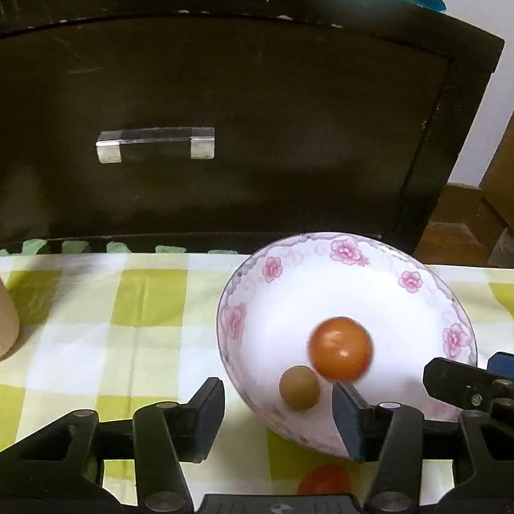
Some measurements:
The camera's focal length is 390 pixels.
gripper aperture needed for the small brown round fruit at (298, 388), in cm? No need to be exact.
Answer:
Maybe 3 cm.
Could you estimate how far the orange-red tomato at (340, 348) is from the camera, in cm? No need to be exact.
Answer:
I'd estimate 25 cm.
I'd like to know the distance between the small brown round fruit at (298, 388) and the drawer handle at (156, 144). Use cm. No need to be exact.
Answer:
Best guess: 20 cm.
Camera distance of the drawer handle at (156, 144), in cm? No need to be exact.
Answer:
Somewhere near 26 cm.
